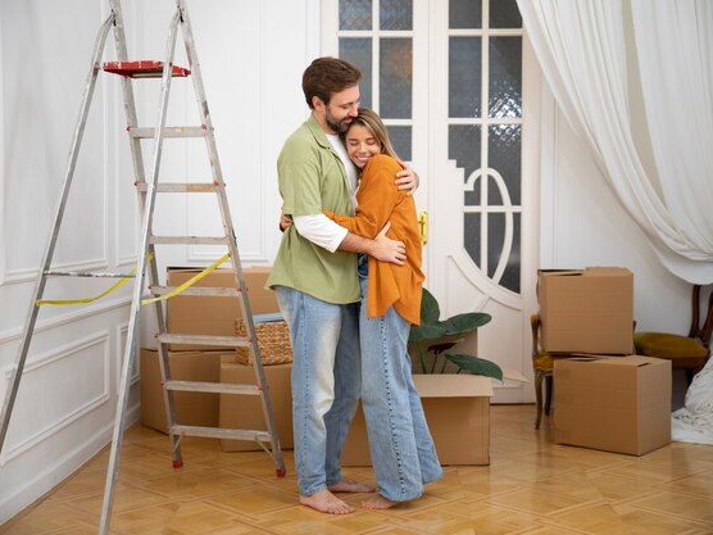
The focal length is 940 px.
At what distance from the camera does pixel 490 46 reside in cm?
513

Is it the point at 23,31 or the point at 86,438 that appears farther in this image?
the point at 86,438

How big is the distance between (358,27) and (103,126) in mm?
1622

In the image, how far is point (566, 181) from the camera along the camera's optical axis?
16.6 feet

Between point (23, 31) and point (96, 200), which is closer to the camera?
point (23, 31)

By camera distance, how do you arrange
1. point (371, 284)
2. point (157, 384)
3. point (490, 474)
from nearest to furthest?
point (371, 284), point (490, 474), point (157, 384)

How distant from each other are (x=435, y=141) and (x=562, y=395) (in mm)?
1625

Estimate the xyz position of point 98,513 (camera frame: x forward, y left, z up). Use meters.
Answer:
(3.30, 0.91, -0.86)

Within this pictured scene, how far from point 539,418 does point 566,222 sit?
1.12 m

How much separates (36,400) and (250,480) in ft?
2.89

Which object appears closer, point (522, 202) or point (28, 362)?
point (28, 362)

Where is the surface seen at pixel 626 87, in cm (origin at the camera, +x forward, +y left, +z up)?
(479, -138, 92)

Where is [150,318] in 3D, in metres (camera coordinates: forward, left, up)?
(5.13, 1.12, -0.28)

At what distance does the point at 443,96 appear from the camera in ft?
16.8

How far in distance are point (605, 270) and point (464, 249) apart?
2.79ft

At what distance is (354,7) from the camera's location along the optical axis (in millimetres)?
5157

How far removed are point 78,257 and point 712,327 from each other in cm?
312

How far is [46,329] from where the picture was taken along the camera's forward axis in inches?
139

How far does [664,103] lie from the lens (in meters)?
4.74

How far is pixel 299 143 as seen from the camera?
3.18 m

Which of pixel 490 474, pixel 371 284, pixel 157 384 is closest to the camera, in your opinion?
pixel 371 284

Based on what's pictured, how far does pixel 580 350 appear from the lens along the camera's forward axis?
4426 mm

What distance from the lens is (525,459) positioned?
4.04 m
